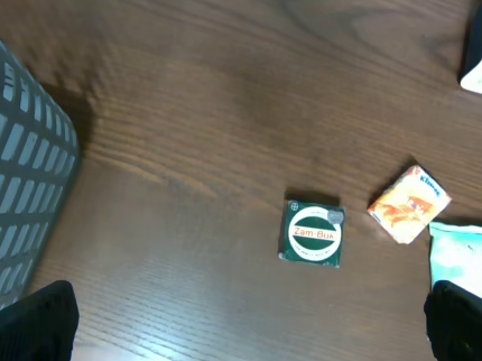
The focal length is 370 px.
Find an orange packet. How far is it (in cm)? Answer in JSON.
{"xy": [414, 201], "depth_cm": 38.9}
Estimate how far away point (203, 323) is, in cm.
38.8
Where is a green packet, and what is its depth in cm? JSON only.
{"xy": [481, 256], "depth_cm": 38.5}
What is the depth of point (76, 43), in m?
0.42
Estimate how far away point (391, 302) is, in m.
0.40
